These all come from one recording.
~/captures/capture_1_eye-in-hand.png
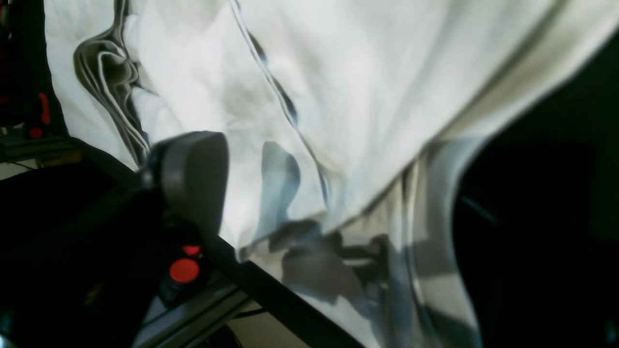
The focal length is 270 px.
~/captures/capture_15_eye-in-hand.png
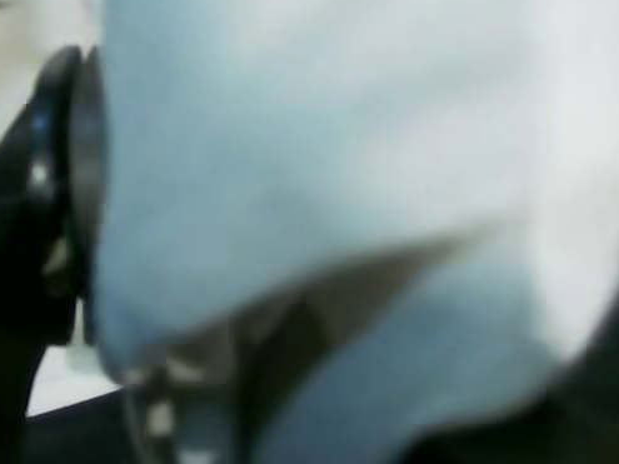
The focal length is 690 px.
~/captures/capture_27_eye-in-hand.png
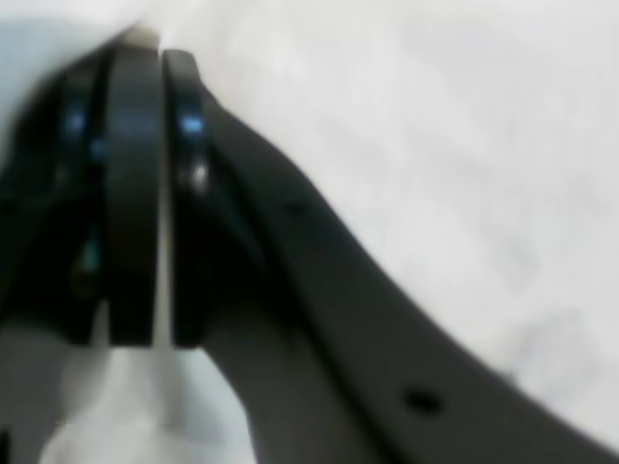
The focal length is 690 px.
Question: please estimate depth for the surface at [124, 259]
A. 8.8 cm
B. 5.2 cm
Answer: A

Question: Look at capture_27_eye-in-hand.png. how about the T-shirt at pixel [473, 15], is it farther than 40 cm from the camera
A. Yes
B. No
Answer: B

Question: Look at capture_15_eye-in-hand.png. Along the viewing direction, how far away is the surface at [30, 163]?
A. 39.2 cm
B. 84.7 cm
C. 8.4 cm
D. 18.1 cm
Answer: C

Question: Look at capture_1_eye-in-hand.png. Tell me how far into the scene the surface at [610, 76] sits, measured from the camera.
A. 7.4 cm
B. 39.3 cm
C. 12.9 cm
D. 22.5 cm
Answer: A

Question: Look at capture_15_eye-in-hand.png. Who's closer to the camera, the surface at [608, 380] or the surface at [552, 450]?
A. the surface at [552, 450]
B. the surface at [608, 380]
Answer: A

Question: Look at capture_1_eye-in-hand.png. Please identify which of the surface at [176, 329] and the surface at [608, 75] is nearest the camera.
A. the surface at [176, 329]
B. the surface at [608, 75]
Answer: B

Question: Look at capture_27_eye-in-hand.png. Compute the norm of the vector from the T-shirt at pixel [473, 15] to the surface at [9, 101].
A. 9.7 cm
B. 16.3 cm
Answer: A

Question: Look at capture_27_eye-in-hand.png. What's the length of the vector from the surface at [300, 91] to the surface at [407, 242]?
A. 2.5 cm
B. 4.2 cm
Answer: B

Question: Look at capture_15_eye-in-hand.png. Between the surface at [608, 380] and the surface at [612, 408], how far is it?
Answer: 1.1 cm

